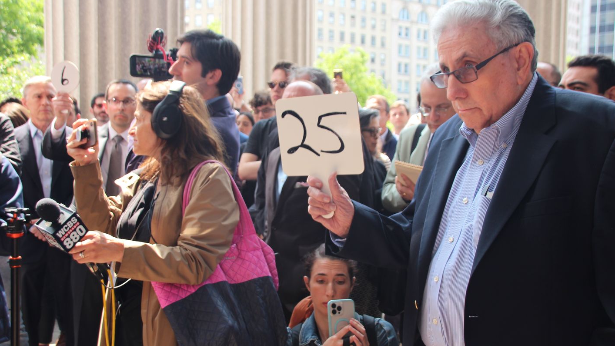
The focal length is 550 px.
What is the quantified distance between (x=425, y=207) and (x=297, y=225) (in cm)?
144

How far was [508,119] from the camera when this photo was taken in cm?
180

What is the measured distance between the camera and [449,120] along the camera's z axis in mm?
2195

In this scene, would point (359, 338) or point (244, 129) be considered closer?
point (359, 338)

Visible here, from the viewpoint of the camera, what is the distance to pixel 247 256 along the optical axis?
7.93ft

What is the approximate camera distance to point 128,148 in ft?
12.9

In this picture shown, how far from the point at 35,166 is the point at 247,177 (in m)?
1.71

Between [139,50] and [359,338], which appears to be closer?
[359,338]

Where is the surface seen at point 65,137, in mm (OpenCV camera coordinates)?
(-1663, -246, 3772)

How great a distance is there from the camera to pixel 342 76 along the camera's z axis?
16.7 ft

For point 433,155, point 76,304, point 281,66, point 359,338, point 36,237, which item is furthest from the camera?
point 281,66

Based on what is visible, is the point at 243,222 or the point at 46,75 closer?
the point at 243,222

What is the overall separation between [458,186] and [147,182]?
152 cm

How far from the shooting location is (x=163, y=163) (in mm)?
2488

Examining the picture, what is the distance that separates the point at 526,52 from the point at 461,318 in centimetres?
88

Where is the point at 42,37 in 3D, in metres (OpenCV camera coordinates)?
(-13.51, -6.91, 27.94)

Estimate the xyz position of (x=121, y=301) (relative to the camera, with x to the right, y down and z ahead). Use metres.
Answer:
(-0.85, 0.59, 2.51)

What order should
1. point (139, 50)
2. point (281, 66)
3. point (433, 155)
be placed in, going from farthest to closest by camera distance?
point (139, 50) → point (281, 66) → point (433, 155)

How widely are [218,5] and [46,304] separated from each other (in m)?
67.8

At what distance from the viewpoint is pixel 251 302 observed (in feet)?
7.70

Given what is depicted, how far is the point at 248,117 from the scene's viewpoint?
645 centimetres

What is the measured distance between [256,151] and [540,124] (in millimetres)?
2728

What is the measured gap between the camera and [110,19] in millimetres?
6155
